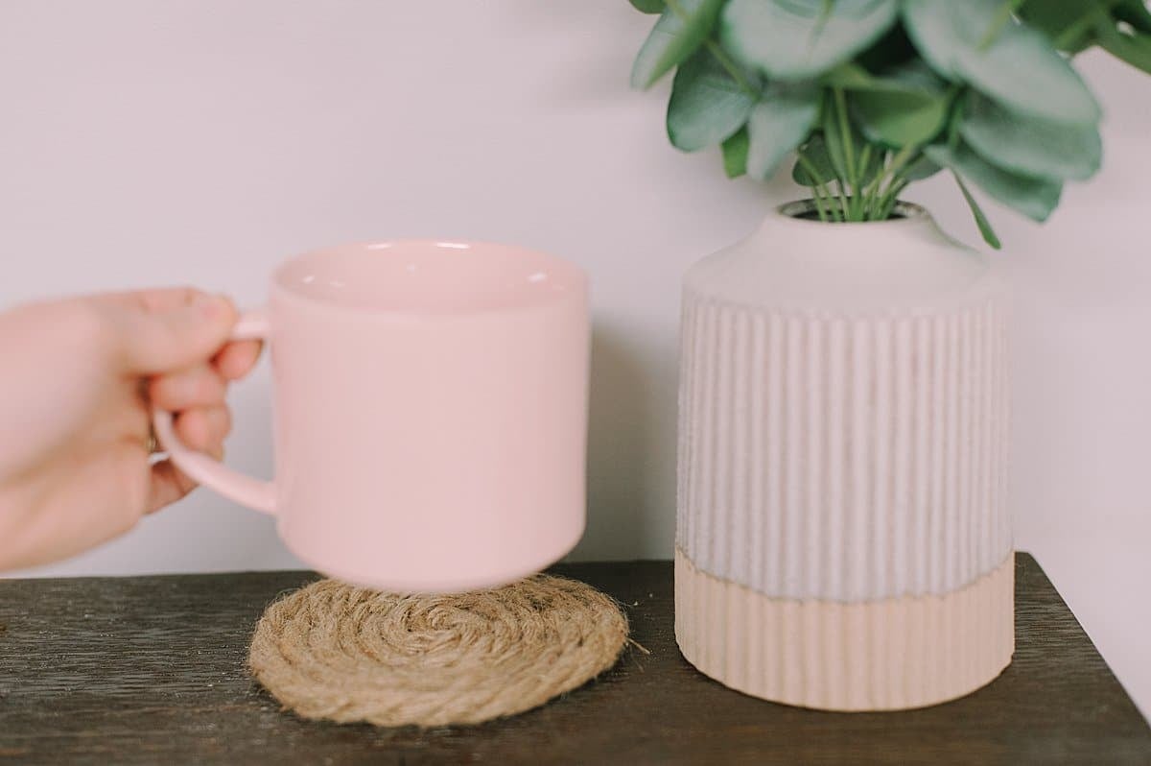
Along the camera's viewing axis, the two-tone vase @ <845, 465> is 21.6 inches out.
The z-distance from the camera to the jute rope coaster @ <432, 651> is 23.5 inches.
From where the picture was taken, the mug rim @ <427, 242> is about 22.8 inches away.
The pink ceramic mug @ <420, 411> is at a depth of 19.8 inches.
